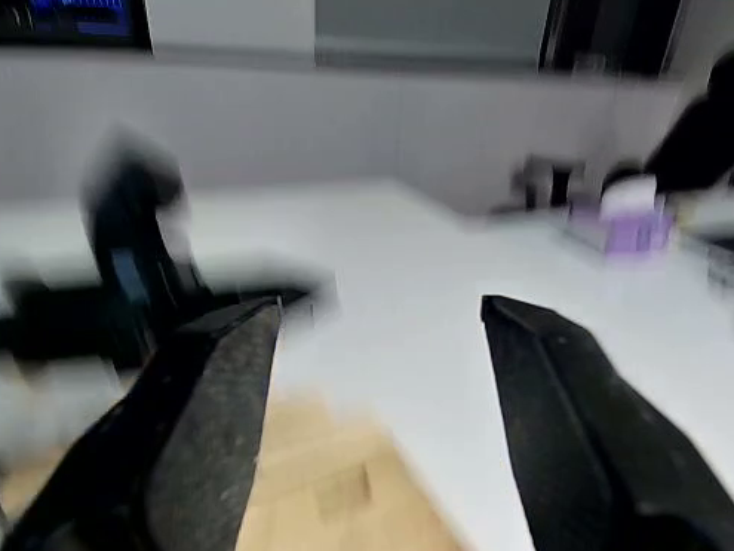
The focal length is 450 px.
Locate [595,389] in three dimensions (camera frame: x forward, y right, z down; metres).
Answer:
(0.060, 0.032, 0.016)

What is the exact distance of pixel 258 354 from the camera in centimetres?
9.0

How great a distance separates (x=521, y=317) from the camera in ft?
0.27

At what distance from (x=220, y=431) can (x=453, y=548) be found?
0.24 meters

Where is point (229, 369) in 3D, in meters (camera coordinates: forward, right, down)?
(0.076, -0.023, 0.015)

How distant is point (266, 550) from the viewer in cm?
25.2

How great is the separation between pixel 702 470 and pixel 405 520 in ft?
0.82

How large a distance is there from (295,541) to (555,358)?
0.25m

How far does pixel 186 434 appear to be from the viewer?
6.2 cm

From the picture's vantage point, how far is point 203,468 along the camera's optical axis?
0.07m

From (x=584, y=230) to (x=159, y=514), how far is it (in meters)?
0.76

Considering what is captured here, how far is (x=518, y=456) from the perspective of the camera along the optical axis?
0.254 feet

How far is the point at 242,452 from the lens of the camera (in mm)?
80

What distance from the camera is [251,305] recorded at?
94mm

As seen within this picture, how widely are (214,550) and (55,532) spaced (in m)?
0.03

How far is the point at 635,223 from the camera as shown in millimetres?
671

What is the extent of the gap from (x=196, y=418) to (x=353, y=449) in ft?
0.90

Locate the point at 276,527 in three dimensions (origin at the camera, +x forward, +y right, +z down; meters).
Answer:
(0.264, -0.052, 0.147)
